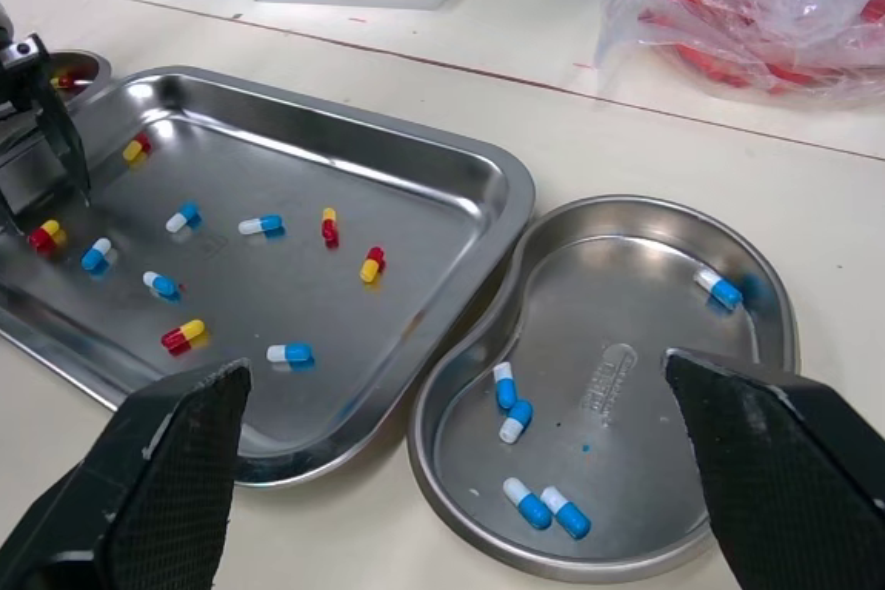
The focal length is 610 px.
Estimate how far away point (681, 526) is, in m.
0.195
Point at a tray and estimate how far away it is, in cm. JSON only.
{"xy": [597, 295], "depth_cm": 26.4}
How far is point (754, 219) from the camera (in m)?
0.281
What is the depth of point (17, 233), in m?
0.350
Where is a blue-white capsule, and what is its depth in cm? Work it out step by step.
Location: (519, 418)
Endpoints: (506, 443), (527, 402)
Size in the image = √((527 - 506)² + (443 - 402)²) = 46 px
Real size ≈ 1.8 cm
Depth = focal length × real size / size in the image = 610 × 1.8 / 46 = 23.9 cm
